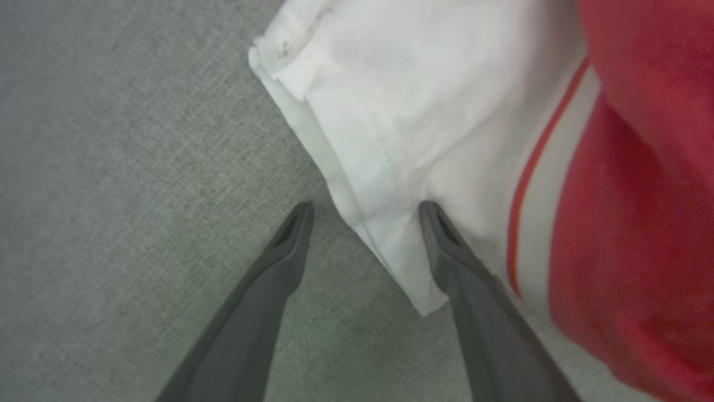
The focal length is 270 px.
Please estimate how far the spot at pixel x=97, y=347 lies from the spot at pixel x=382, y=102. In millimeters, please. Roughly is fine. approx. 147mm
camera to the spot at pixel x=342, y=276 distance pls
In millimeters, please. Roughly is fine. approx. 99mm
300mm — is the spot at pixel x=97, y=347 closer than that to the camera? Answer yes or no. yes
Depth estimate for the spot at pixel x=382, y=102, please. In millimeters, please. Roughly is fine. approx. 88mm
